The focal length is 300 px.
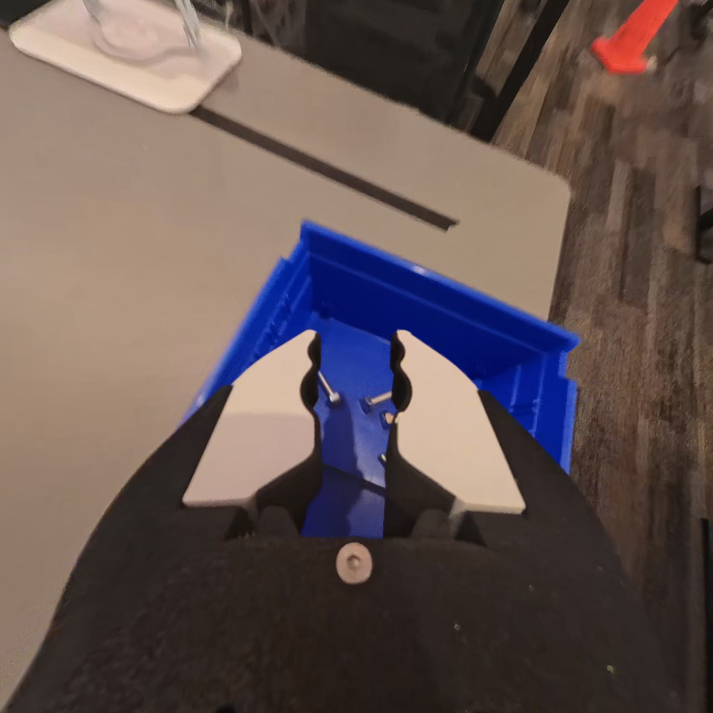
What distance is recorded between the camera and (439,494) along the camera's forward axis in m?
0.064

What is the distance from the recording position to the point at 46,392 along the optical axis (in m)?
0.241

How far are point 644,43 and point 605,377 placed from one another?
7.871ft

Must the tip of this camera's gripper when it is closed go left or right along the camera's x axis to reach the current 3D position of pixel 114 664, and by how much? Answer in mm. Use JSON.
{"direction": "left", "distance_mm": 31}

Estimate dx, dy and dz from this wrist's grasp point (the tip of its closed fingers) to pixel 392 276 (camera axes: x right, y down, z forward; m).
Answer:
(0.026, -0.050, 0.077)

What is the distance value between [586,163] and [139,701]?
235.5 centimetres

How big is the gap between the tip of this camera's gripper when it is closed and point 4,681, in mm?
305

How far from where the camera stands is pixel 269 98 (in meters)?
0.389

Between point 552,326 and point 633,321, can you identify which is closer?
point 552,326

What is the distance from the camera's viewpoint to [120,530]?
56mm

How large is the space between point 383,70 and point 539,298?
39.92 inches

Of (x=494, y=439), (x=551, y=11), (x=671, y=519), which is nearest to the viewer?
(x=494, y=439)

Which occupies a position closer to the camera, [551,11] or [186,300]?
[186,300]

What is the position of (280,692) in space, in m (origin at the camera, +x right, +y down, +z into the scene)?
(-0.009, 0.042, 0.037)

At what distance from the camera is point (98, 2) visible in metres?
0.381

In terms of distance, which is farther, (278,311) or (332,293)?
(332,293)

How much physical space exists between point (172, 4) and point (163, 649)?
695 mm

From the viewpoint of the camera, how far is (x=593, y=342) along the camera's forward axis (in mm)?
1258

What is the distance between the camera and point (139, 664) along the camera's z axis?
0.128 feet

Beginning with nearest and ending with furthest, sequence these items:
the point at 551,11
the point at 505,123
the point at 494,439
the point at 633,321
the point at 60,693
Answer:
the point at 60,693, the point at 494,439, the point at 551,11, the point at 633,321, the point at 505,123

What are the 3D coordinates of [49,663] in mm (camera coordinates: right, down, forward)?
(-43, 43, 41)

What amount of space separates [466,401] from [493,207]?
0.390 metres

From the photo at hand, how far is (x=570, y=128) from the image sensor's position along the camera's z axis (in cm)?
173.8

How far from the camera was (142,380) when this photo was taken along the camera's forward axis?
0.255 metres

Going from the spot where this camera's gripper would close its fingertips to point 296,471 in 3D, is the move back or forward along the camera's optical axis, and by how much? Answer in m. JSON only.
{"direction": "back", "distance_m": 0.076}

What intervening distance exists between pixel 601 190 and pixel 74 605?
225.6 centimetres

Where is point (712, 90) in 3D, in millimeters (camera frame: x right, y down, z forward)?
(2552, -1908, 2145)
